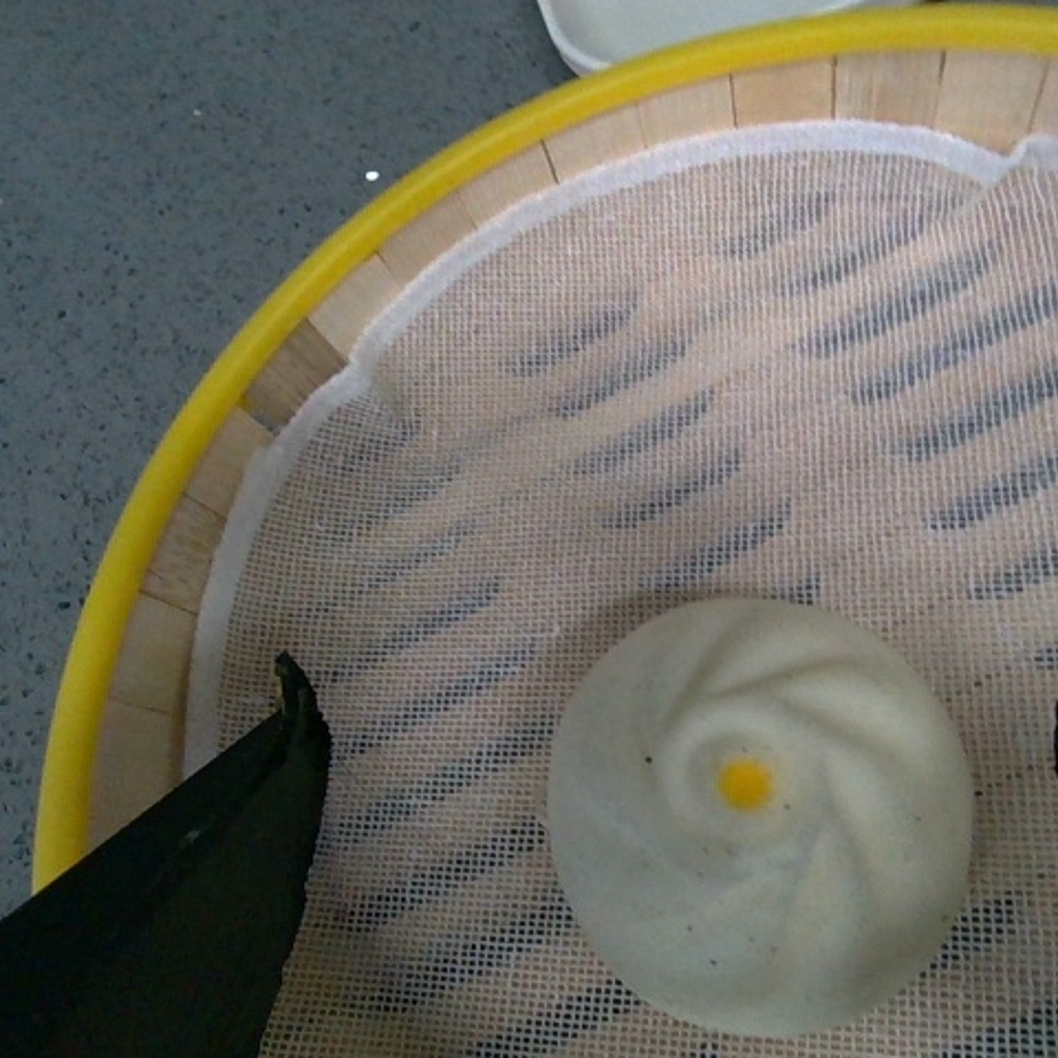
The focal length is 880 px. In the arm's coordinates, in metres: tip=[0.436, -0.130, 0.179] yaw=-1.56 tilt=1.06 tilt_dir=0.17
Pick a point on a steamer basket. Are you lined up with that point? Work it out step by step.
Steamer basket: at (984, 76)
Spot straight below the gripper: (689, 744)
Error right in the picture: about 0.052 m
Error up in the picture: about 0.105 m
Picture right, in the arm's axes = (cos(yaw), sin(yaw)) = (cos(-1.56), sin(-1.56)) = (0.011, -1.000)
Picture up, in the arm's axes = (-sin(yaw), cos(yaw)) = (1.000, 0.011)
Move = error right * picture right + error up * picture up = 0.052 * (0.011, -1.000) + 0.105 * (1.000, 0.011) = (0.106, -0.051) m
Target = tip + move = (0.436, -0.130) + (0.106, -0.051) = (0.542, -0.181) m
Length of the move = sqrt(0.106^2 + (-0.051)^2) = 0.118 m
Lined up (within 0.02 m)? 0.118 >= 0.02, so no
